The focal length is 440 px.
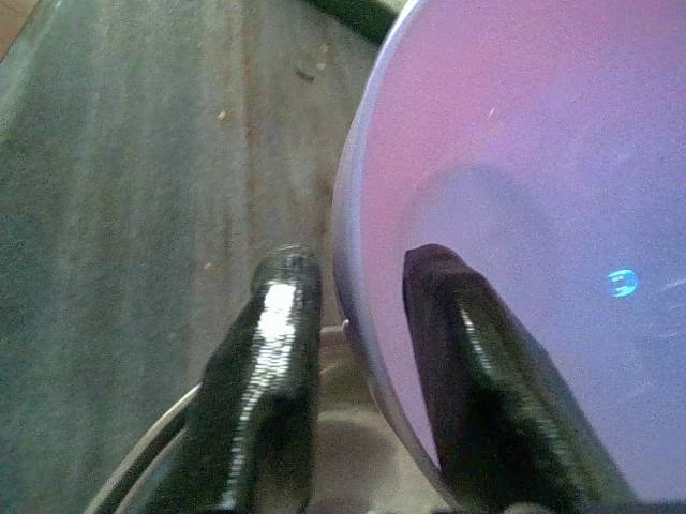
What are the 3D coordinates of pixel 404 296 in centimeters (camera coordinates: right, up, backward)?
(1.3, -1.0, -9.0)

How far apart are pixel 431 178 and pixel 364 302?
0.059m

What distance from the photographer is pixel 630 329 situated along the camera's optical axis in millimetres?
148

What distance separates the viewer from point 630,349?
0.146m

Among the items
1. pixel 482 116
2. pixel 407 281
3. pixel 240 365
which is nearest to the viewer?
pixel 240 365

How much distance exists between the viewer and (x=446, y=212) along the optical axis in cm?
13.1

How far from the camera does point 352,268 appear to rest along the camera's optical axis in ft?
0.277

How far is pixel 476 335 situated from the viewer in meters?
0.065

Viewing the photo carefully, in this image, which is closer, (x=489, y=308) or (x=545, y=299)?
(x=489, y=308)

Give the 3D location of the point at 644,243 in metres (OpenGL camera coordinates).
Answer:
(0.104, 0.002, -0.149)

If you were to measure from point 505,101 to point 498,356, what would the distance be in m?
0.098

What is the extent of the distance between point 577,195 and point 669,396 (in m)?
0.072

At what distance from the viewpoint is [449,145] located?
0.129 meters

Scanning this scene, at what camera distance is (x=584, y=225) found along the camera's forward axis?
0.148 meters

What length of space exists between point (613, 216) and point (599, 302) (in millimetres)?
30

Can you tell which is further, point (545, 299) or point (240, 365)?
point (545, 299)

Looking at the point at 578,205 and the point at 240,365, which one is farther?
the point at 578,205

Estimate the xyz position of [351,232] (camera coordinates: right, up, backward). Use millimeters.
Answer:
(1, 3, -85)

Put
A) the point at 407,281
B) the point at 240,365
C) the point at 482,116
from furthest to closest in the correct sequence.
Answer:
1. the point at 482,116
2. the point at 407,281
3. the point at 240,365

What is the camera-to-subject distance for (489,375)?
0.201 ft

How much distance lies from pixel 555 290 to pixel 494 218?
1.33 inches

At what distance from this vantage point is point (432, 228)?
0.128 metres

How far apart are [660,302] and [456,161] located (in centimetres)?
8.9
